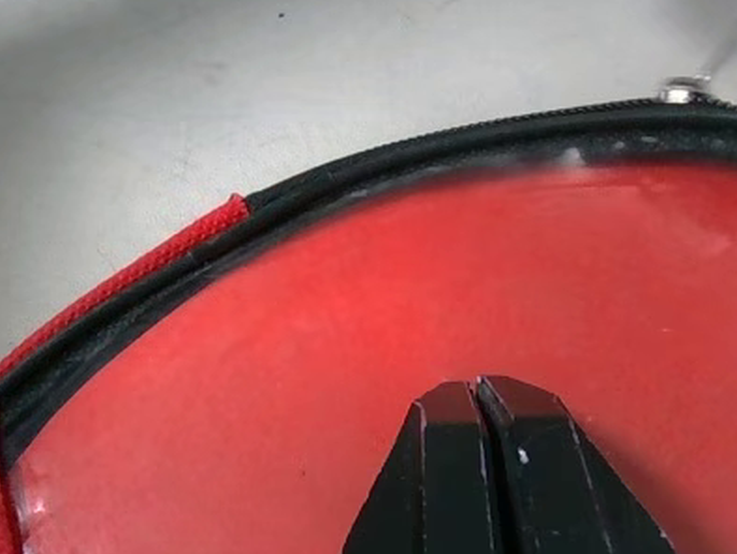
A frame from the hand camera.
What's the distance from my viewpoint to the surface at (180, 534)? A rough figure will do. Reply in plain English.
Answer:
104 millimeters from the camera.
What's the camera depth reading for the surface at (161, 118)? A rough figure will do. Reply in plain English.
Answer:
It's 170 millimeters away.
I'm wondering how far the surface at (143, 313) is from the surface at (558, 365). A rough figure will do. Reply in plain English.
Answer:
I'd say 69 millimeters.
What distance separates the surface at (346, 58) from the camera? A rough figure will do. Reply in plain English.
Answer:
Approximately 174 millimeters.
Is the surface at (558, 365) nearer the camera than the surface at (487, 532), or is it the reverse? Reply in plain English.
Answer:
Closer: the surface at (487, 532)
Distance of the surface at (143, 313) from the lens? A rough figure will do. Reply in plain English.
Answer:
About 123 millimeters from the camera.
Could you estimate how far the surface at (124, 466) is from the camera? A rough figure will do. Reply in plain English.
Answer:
111 millimeters or so.
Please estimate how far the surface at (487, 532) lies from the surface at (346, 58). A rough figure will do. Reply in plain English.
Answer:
Best guess: 133 millimeters.
